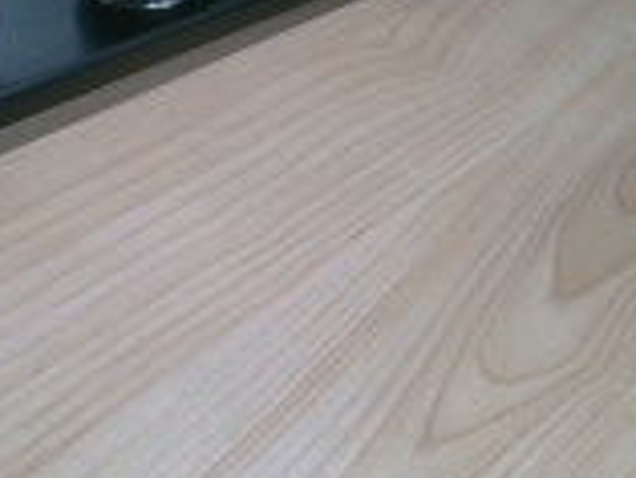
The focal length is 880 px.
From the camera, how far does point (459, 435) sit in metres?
0.23

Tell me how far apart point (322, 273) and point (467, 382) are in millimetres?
54

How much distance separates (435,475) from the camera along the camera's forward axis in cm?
21.4

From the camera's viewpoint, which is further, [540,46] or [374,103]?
[540,46]

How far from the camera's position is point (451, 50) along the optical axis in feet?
1.34

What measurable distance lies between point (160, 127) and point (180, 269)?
0.08 metres

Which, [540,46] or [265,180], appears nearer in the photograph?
[265,180]

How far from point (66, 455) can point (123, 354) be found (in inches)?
1.41

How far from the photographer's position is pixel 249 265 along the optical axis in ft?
0.88

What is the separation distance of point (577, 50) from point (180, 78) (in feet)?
0.61

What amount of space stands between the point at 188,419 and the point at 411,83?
20.9 centimetres

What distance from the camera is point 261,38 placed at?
39.5 cm

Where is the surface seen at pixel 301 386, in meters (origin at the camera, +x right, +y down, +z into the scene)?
(-0.005, 0.038, 0.231)

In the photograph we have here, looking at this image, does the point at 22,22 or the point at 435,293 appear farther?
the point at 22,22

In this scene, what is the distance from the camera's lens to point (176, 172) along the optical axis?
30.1cm

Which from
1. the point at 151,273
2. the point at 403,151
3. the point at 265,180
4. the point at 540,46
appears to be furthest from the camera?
the point at 540,46

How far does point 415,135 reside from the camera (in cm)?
34.4

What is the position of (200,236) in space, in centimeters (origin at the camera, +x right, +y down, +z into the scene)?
(-3.7, -0.1, 27.4)

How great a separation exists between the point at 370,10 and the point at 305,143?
5.41 inches

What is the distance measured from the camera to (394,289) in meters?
0.27

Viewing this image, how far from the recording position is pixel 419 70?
1.276 ft

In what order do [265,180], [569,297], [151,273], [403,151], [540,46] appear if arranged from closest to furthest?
[151,273]
[569,297]
[265,180]
[403,151]
[540,46]

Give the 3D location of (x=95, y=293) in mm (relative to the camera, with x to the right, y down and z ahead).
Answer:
(-64, 16, 246)
